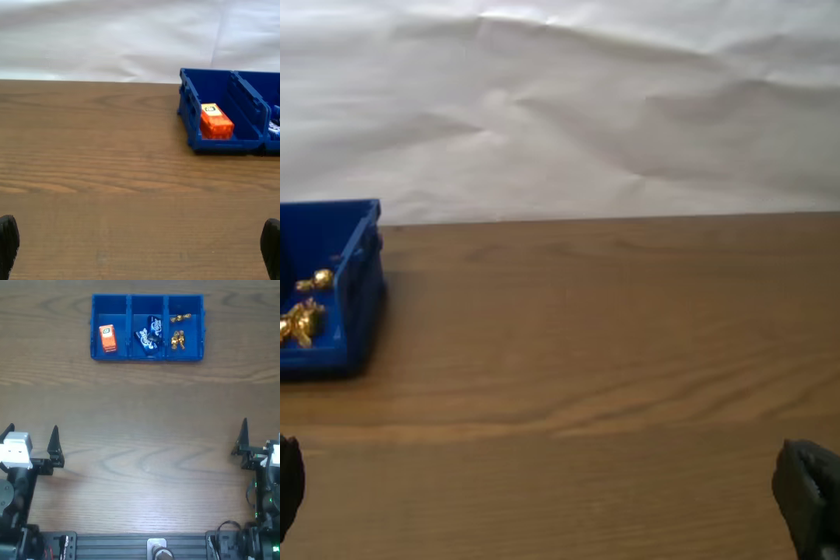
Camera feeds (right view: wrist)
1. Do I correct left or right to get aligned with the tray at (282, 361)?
Left, I think.
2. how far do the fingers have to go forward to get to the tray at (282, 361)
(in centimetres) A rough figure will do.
About 20cm, forward only.
